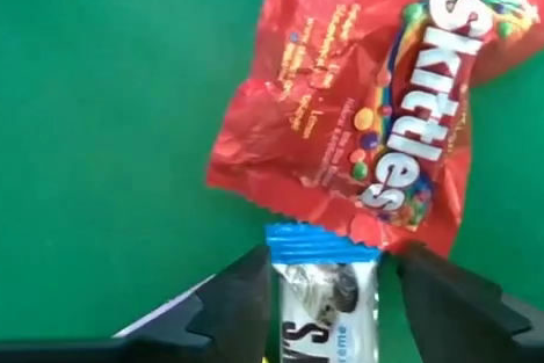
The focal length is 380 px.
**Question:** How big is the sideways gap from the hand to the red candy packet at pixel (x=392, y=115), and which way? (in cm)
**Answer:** 1.1 centimetres right

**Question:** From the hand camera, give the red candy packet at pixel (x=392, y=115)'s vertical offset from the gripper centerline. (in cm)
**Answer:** 4.2 centimetres up

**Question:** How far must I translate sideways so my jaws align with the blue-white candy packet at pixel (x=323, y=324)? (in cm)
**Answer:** 0.6 centimetres left

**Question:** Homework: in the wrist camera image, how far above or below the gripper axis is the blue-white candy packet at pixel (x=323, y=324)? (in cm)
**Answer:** 1.1 centimetres down

